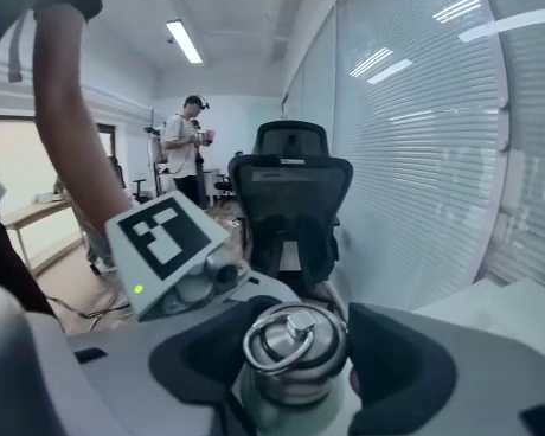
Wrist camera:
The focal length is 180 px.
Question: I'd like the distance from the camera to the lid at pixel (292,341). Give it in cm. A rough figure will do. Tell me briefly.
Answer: I'd estimate 7 centimetres.

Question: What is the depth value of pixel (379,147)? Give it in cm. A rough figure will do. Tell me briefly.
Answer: Close to 67 centimetres.

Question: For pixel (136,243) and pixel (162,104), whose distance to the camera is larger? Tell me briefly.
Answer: Pixel (162,104), I'd say.

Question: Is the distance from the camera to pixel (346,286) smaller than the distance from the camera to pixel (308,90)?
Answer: Yes.

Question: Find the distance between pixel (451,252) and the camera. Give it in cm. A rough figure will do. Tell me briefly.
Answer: The camera is 35 centimetres from pixel (451,252).

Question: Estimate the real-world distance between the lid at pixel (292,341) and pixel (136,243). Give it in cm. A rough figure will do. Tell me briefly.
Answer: ~11 centimetres

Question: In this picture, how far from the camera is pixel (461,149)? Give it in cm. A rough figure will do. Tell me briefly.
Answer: I'd estimate 30 centimetres.

